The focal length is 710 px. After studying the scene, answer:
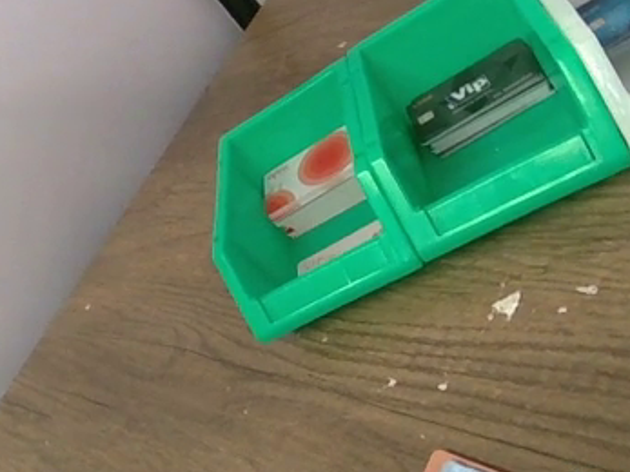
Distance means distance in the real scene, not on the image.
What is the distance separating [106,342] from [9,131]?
286 mm

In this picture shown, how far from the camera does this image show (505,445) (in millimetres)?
360

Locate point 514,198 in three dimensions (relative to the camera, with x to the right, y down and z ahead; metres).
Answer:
(0.108, -0.020, 0.413)

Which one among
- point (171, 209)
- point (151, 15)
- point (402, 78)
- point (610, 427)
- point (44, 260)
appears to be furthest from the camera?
point (151, 15)

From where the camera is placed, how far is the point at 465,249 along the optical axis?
0.46 metres

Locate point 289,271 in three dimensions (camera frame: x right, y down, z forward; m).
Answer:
(-0.020, 0.026, 0.528)

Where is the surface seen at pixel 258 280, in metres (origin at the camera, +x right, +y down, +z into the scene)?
(-0.039, 0.030, 0.482)

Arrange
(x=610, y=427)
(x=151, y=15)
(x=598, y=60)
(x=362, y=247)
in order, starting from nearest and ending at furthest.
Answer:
(x=610, y=427) → (x=598, y=60) → (x=362, y=247) → (x=151, y=15)

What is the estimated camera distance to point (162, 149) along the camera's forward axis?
902mm

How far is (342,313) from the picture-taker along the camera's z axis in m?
0.48

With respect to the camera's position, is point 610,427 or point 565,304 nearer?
point 610,427

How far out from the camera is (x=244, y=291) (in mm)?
463

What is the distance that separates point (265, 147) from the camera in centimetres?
56.9

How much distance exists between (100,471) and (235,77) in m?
0.49

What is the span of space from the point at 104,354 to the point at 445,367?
0.34 metres

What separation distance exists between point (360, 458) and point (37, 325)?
1.667 ft

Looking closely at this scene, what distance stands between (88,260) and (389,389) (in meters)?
0.51

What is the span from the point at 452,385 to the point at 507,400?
0.107 feet

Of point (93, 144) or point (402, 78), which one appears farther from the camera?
point (93, 144)

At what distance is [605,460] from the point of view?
13.01 inches

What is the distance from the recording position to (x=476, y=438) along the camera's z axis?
14.61 inches

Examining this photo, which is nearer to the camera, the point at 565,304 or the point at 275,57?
the point at 565,304

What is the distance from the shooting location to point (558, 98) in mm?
490
